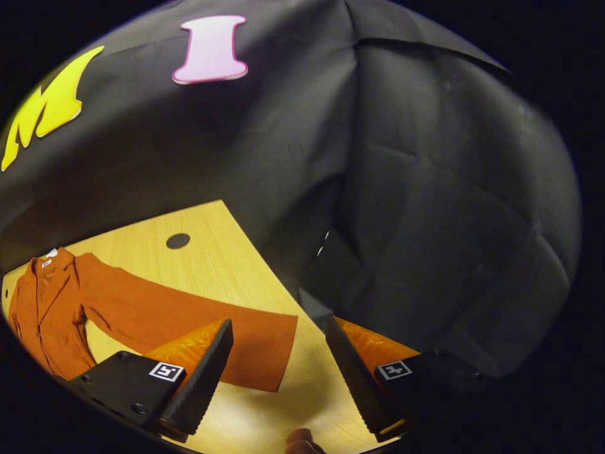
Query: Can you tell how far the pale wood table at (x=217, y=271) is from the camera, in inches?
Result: Estimated at 11.6 in.
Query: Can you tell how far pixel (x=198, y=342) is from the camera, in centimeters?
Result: Looks like 9.1 cm.
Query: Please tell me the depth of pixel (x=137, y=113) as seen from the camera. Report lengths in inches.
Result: I'd estimate 9.2 in.
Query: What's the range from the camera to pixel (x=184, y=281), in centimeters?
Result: Estimated at 26.4 cm.
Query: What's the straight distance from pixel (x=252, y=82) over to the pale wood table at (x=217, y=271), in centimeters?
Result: 46.8 cm
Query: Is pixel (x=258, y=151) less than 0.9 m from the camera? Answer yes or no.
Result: yes
